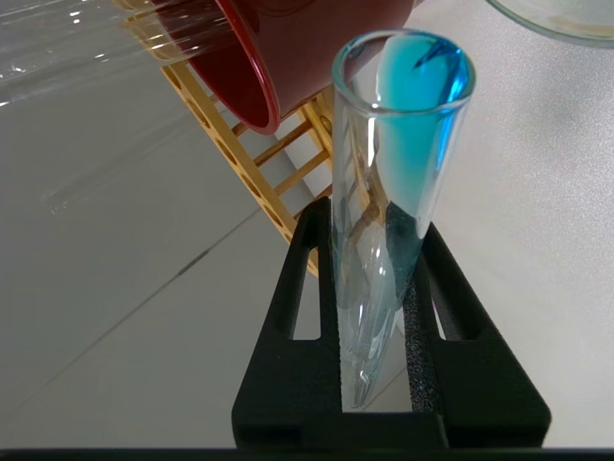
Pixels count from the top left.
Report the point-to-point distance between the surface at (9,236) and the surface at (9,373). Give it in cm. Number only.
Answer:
15.7
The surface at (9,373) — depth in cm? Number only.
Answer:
46.8
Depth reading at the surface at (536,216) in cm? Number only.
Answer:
20.5
